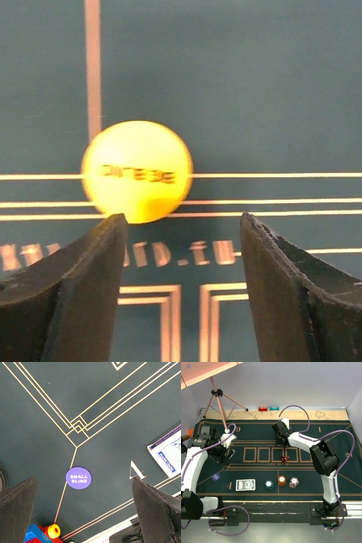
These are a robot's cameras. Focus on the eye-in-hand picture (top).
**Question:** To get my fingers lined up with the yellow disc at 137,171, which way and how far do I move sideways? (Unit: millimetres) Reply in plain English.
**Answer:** In the left-right direction, the yellow disc at 137,171 is displaced from the claw by 19 millimetres left.

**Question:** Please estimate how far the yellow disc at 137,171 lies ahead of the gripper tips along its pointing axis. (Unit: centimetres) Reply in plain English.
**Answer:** For the fingertips to be even with the yellow disc at 137,171, the arm must advance 2.9 centimetres.

